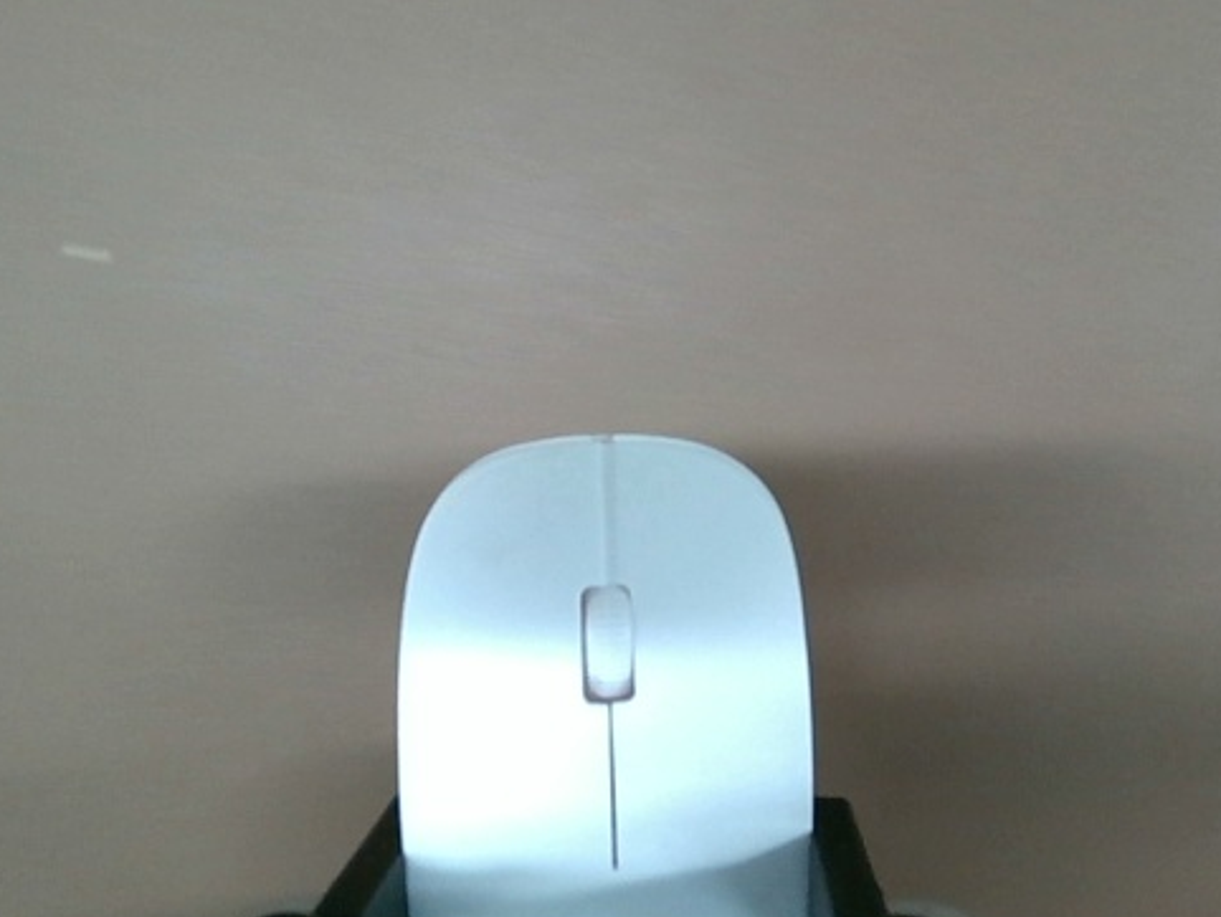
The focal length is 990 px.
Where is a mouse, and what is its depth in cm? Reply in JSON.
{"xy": [606, 690], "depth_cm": 13.1}
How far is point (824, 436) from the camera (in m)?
0.216
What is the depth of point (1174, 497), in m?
0.222
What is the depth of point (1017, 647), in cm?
22.4
